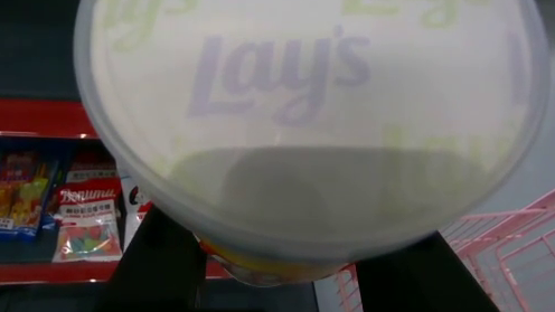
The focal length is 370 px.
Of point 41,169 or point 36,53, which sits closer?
point 36,53

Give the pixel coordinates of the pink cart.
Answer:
(549, 252)

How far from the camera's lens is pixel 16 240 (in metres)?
0.67

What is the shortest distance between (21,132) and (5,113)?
0.03 metres

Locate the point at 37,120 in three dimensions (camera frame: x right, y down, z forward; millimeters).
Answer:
(-257, -38, 371)

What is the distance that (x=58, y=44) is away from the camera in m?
0.44

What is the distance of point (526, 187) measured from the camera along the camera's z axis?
165.9cm

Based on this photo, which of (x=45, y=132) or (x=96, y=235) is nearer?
(x=45, y=132)

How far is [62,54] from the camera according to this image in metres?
0.43

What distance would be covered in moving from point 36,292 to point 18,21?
2.742 feet

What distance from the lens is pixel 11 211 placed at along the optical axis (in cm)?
68.4

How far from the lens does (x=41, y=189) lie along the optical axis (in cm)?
73.0

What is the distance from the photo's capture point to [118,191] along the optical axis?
29.42 inches

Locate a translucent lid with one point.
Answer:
(313, 95)

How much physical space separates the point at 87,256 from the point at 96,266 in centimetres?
2.6

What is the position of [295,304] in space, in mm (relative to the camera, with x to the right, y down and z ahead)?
(56, 473, 1183)

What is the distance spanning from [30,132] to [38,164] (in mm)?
463

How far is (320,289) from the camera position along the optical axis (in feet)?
4.03
